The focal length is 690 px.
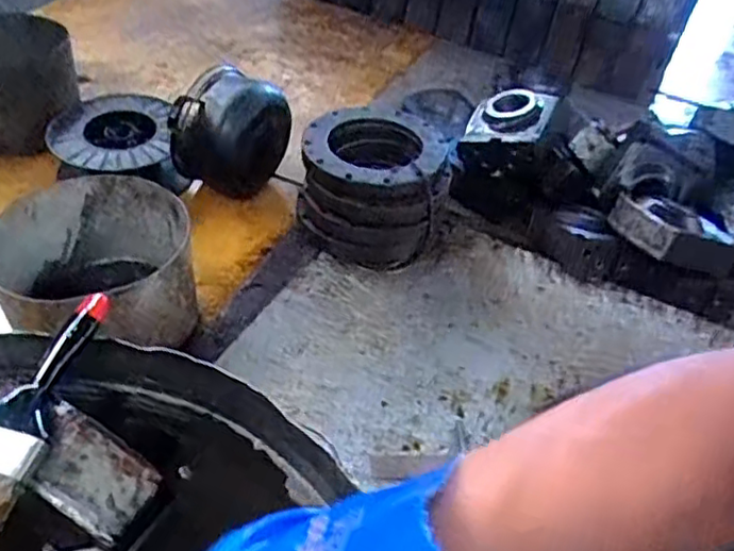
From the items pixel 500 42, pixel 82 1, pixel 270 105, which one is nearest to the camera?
pixel 270 105

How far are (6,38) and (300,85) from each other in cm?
66.0

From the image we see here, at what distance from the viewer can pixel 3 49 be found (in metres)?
1.36

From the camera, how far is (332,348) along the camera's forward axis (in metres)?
1.11

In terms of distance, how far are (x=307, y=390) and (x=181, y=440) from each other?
46.0 centimetres

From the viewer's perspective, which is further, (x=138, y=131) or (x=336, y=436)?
(x=138, y=131)

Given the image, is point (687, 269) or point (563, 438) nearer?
point (563, 438)

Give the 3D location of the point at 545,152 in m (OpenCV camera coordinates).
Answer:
(0.383, -0.264, 1.487)

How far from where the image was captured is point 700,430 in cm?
30.6

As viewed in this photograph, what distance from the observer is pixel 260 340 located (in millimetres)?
1094

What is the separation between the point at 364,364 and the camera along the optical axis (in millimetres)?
1103

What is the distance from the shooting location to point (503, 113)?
4.889 ft

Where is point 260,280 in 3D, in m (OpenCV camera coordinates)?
(-0.186, 0.008, 1.202)

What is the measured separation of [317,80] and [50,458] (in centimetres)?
146.3

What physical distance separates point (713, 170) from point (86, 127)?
133.3 cm

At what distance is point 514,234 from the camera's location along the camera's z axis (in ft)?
4.68

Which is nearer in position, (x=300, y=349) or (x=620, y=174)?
(x=300, y=349)

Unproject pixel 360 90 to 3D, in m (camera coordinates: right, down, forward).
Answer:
(-0.018, -0.483, 1.810)

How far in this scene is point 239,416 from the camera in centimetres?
59.4

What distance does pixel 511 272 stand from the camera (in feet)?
4.39

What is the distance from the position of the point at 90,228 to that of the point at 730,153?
1430mm

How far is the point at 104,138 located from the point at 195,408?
89.4 centimetres

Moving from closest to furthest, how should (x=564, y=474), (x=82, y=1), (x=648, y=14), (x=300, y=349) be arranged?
(x=564, y=474), (x=300, y=349), (x=82, y=1), (x=648, y=14)
